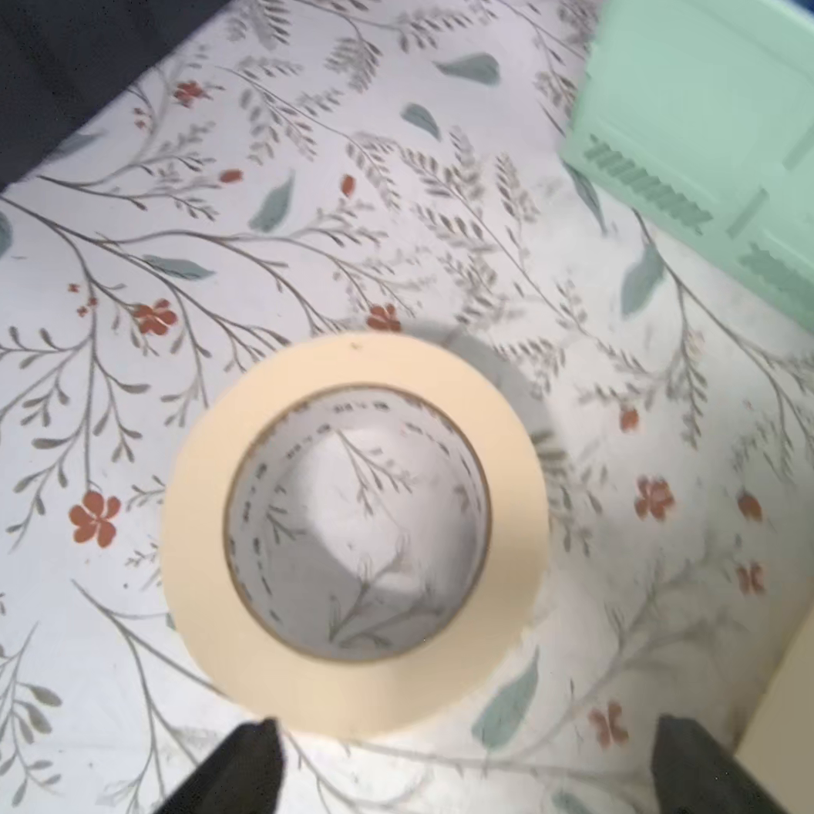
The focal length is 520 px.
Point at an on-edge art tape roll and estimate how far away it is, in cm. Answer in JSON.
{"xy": [355, 544], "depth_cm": 19.0}
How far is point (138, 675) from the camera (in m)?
0.173
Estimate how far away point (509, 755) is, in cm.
17.6
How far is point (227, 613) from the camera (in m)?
0.147
